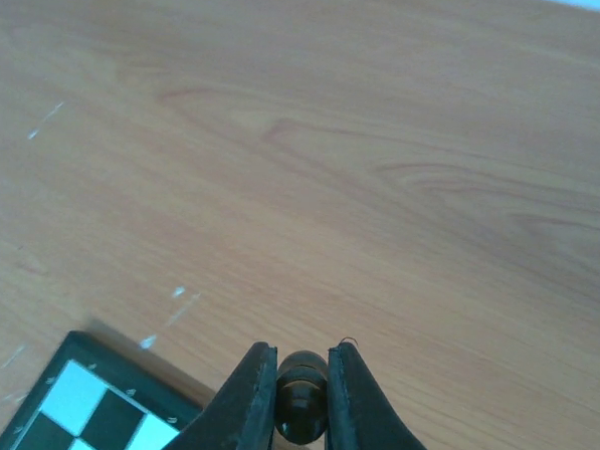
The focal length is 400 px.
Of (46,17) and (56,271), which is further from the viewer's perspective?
(46,17)

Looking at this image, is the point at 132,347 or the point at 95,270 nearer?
the point at 132,347

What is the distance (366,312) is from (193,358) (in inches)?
4.53

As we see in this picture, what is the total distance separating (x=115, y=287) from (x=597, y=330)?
31.0 centimetres

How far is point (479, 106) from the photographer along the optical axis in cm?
28.9

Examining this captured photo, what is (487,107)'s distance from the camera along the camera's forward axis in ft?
0.945

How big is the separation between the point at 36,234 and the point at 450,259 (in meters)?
0.305

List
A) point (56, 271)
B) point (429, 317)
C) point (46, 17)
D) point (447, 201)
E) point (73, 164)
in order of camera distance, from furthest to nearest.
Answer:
point (46, 17), point (73, 164), point (56, 271), point (447, 201), point (429, 317)

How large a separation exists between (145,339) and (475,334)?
212 millimetres

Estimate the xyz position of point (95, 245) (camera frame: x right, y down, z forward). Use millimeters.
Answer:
(-152, 15, 292)

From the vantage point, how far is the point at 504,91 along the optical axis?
0.291 metres

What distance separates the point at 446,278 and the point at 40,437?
0.872 feet

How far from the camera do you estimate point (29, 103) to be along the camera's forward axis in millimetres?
352

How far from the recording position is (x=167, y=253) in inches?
11.10

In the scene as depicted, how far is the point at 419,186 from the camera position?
10.77 inches

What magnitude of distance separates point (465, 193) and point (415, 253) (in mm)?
56

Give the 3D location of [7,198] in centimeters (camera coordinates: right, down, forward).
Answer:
(-23.9, -2.2, 31.8)

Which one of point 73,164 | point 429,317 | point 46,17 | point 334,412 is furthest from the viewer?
point 46,17

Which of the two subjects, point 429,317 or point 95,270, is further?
point 95,270

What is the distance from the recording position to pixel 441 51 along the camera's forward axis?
31.2cm

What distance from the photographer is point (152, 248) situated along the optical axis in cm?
28.5

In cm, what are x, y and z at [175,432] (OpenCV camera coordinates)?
(-7.2, 11.9, 22.4)

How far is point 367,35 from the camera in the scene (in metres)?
0.327
